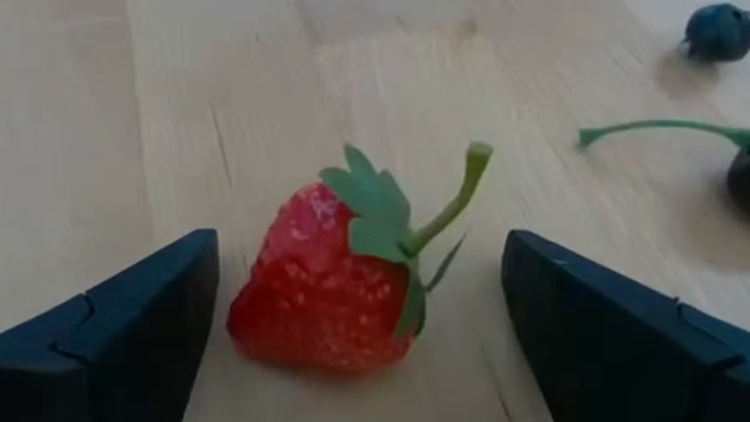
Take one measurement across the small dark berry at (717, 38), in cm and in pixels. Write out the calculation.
True size ~ 1.5 cm
Opposite edges: (717, 4), (717, 62)
Size in the image = 62 - 4 = 58 px
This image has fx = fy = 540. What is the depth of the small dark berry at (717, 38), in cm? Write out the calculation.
Distance = focal length * true size / size in the image = 540 * 1.5 / 58 = 14.0 cm
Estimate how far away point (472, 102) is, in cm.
13.7
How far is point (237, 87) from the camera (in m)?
0.139
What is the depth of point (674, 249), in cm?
11.4
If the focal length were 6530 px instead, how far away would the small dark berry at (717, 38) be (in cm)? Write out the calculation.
Distance = focal length * true size / size in the image = 6530 * 1.5 / 58 = 168.9 cm
